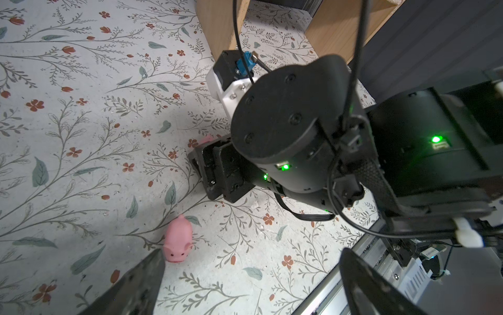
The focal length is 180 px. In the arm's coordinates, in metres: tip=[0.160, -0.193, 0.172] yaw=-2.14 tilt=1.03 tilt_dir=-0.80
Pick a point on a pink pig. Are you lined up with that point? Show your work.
Pink pig: pixel (177, 247)
Going straight down, the gripper lands at: (204, 263)
Error right in the image ≈ -0.037 m
Error up in the image ≈ 0.015 m
Image right, in the arm's axes = (cos(yaw), sin(yaw)) = (cos(-2.14), sin(-2.14)) = (-0.539, -0.842)
Image up, in the arm's axes = (-sin(yaw), cos(yaw)) = (0.842, -0.539)
Move = error right × image right + error up × image up = -0.037 × (-0.539, -0.842) + 0.015 × (0.842, -0.539) = (0.033, 0.023) m
Goal = tip + move = (0.160, -0.193) + (0.033, 0.023) = (0.193, -0.170) m
Distance to move = √(0.033² + 0.023²) = 0.040 m
Lined up (within 0.02 m)? 0.040 ≥ 0.02, so no
